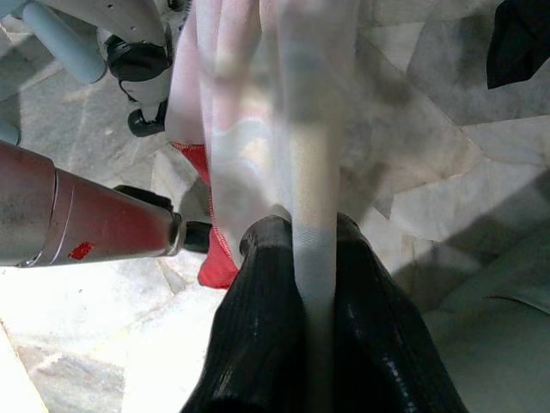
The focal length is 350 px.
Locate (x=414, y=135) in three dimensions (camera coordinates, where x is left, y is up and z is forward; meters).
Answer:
(-0.318, 0.156, 0.803)

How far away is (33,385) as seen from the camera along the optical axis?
0.731m

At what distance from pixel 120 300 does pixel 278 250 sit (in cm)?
76.9

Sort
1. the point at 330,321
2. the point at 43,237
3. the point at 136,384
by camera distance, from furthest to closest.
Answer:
1. the point at 136,384
2. the point at 43,237
3. the point at 330,321

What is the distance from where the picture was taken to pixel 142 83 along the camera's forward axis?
0.515 meters

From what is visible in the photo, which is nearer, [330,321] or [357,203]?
[330,321]

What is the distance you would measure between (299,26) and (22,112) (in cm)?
98.7

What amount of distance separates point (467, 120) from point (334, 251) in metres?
0.902

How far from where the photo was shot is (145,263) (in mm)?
736

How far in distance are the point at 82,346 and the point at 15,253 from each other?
0.597 metres

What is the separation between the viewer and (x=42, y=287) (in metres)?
0.748

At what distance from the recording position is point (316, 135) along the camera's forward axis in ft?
0.216

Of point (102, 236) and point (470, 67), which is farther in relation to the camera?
point (470, 67)

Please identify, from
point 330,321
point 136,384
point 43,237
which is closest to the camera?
point 330,321

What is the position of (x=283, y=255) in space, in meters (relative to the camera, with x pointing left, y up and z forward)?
(-0.001, -0.010, 0.065)

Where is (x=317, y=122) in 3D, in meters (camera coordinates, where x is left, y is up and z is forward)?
(-0.008, 0.015, 0.066)

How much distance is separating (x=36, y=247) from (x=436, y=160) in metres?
0.784

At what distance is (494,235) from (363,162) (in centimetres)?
34.2

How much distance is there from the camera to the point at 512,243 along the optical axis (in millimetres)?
789

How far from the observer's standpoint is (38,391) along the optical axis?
2.392 feet

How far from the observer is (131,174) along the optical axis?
30.68 inches

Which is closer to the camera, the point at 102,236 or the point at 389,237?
the point at 102,236

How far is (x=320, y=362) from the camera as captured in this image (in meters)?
0.062
